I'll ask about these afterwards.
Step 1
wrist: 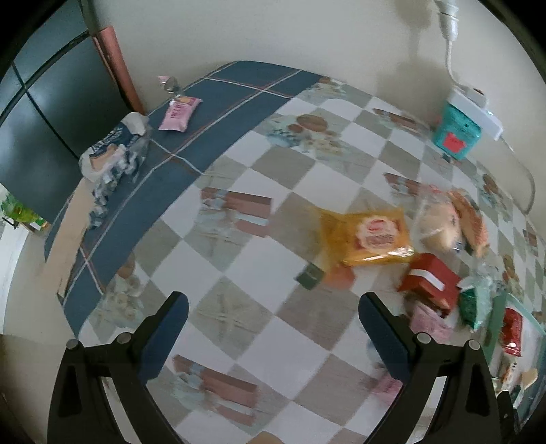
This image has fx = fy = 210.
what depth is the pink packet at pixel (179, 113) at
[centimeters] Estimated at 29.2cm.
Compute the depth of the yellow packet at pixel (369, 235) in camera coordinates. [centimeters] Estimated at 17.2cm.
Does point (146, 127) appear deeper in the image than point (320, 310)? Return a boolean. true
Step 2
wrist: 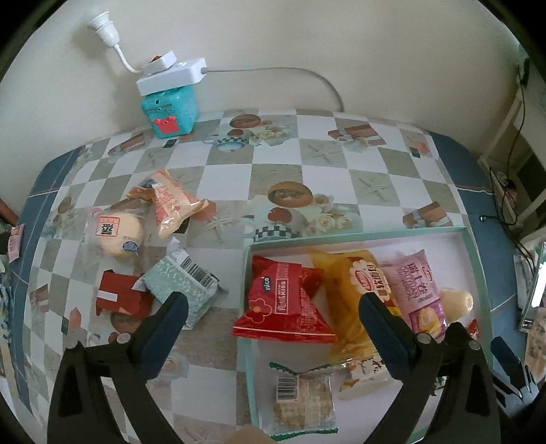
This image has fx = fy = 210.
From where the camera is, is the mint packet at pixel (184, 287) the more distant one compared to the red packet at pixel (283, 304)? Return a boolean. true
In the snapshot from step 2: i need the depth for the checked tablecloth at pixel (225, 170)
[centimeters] I'd estimate 26.7cm.
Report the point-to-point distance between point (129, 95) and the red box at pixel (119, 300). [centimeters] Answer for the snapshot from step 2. Around 38.2cm, point to point.
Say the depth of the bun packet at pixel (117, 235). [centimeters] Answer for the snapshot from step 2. Approximately 18.2cm.
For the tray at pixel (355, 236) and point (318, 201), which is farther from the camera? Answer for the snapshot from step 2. Point (318, 201).
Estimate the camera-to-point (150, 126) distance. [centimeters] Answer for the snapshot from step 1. Looks like 32.7cm.
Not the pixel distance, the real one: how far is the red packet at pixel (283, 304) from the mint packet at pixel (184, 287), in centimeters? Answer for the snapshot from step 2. approx 8.8cm
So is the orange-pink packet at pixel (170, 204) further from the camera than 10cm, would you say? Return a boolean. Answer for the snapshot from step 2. true
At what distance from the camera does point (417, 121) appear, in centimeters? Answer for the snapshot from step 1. I'd estimate 30.2cm.
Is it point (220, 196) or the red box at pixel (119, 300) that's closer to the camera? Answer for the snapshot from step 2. Should be the red box at pixel (119, 300).
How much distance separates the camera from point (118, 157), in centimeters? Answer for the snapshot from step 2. Depth: 30.0cm.
